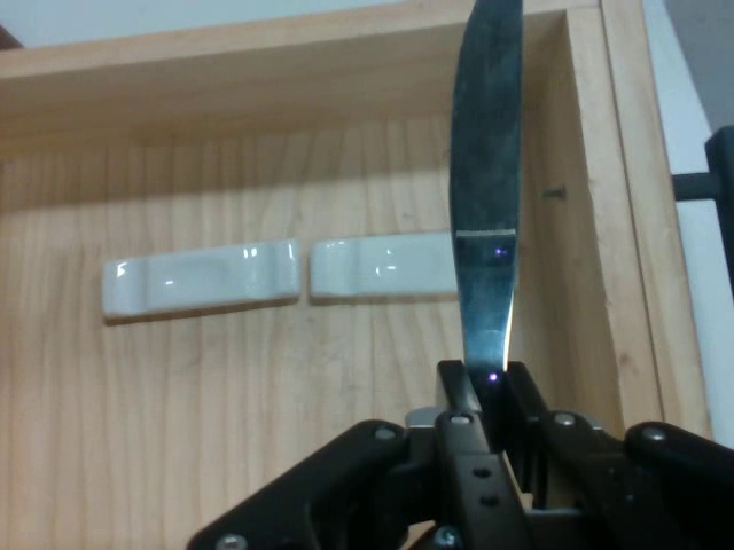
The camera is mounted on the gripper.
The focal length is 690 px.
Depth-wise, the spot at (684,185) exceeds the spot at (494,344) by 16 centimeters.
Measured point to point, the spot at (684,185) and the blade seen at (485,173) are 21 centimeters apart.
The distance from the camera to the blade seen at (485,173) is 17 centimeters.
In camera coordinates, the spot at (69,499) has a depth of 38 centimeters.
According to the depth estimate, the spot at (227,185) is 41 centimeters from the camera.
